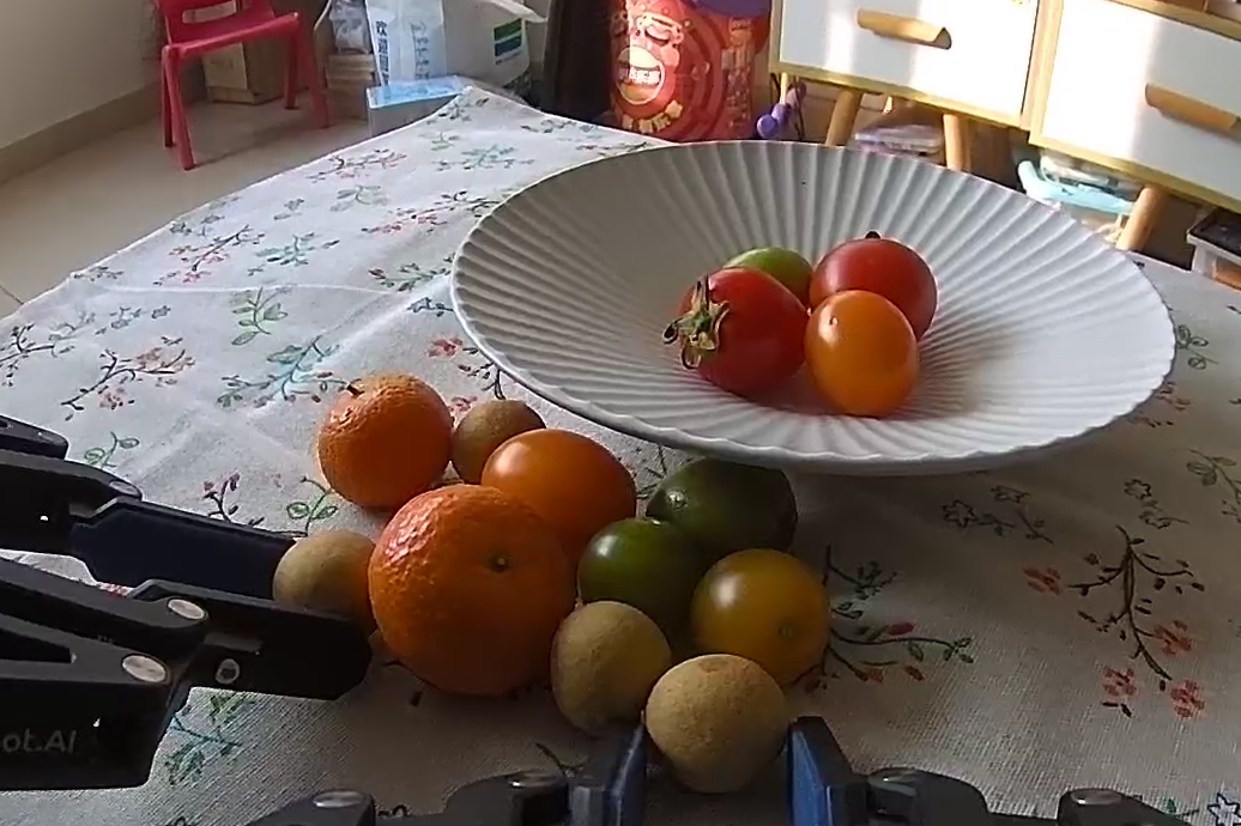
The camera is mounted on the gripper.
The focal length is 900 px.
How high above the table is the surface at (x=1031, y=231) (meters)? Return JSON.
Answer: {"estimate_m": 0.033}
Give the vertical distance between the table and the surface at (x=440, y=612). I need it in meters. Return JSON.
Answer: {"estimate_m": 0.025}
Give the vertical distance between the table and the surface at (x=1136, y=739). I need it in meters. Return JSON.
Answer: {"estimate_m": 0.000}
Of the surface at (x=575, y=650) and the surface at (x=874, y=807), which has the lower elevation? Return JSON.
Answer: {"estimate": "surface at (x=575, y=650)"}
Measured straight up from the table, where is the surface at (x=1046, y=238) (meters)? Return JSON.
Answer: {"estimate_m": 0.033}
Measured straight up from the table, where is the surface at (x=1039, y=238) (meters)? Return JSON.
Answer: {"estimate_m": 0.031}
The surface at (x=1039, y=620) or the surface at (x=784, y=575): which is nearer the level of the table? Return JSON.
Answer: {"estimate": "surface at (x=1039, y=620)"}
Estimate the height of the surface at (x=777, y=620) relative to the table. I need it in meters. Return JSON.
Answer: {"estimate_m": 0.019}
